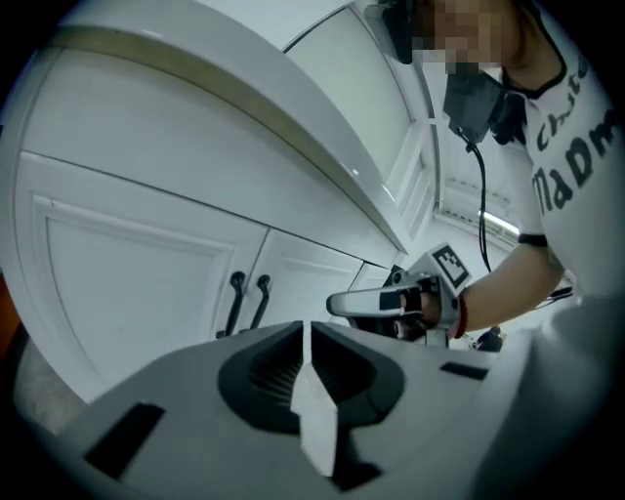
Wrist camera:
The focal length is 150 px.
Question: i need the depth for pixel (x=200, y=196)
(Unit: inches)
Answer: 4.2 inches

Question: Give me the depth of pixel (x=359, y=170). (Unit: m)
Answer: 0.166 meters

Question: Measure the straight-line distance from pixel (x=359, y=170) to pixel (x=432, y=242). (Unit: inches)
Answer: 164.0 inches

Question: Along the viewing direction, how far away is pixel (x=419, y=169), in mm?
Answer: 1962 millimeters

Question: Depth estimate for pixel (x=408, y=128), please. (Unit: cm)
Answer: 136.7 centimeters

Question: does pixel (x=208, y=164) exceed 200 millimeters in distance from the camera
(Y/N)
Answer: N

